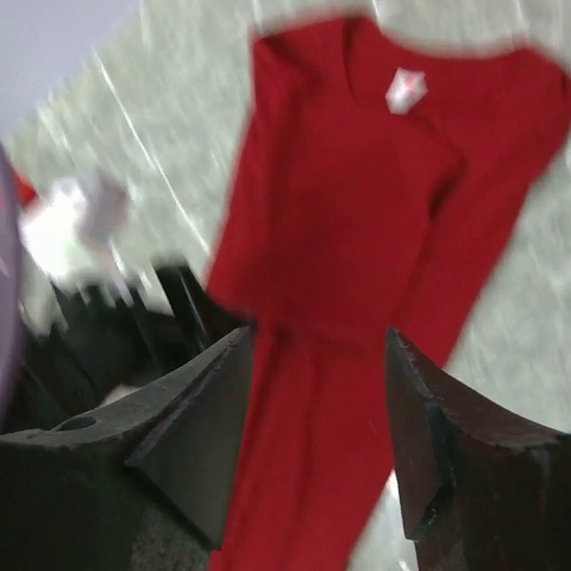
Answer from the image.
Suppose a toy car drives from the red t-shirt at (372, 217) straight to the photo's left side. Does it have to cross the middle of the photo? yes
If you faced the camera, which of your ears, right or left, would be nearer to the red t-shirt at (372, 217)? left
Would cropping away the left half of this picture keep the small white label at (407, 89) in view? yes
